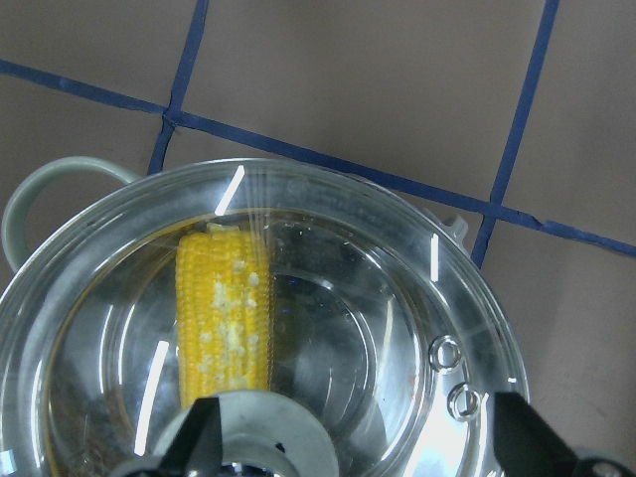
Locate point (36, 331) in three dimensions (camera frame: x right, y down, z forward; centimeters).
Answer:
(-12.5, 4.1, 20.2)

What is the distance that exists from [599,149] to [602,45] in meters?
0.075

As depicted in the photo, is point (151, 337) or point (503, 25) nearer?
point (151, 337)

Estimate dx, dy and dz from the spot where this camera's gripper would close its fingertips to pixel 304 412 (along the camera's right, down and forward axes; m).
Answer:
(-0.018, 0.008, 0.013)

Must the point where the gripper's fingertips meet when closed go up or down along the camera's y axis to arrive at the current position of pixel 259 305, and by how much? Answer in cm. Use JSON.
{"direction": "up", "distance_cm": 2.5}

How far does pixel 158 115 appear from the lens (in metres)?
0.325

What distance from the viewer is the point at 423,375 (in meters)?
0.280

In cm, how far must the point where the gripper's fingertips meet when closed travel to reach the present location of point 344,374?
14.3

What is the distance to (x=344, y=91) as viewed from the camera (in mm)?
329

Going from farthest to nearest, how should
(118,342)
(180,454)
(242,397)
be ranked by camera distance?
(118,342) > (242,397) > (180,454)

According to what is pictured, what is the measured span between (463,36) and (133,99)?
0.238m

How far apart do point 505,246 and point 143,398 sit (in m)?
0.266

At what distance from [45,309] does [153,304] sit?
2.84 inches

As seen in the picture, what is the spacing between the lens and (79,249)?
19.6 cm

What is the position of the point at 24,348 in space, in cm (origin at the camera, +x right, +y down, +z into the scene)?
(-12.9, 4.8, 20.1)

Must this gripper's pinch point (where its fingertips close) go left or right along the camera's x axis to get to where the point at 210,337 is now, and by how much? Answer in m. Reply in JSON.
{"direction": "left", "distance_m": 0.064}

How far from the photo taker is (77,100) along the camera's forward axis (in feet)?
1.056

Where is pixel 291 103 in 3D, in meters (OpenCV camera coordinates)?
(-0.020, -0.095, 0.328)

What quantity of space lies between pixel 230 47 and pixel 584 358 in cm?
34.5

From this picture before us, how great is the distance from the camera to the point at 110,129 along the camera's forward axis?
32.4 cm

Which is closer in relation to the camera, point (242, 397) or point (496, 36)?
point (242, 397)

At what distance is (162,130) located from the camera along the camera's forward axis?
1.067 ft

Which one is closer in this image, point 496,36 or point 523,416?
point 523,416

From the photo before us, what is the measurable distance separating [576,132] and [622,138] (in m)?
0.035

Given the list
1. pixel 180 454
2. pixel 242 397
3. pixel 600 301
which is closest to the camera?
pixel 180 454

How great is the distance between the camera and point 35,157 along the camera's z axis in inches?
12.72

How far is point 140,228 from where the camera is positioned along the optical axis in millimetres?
202
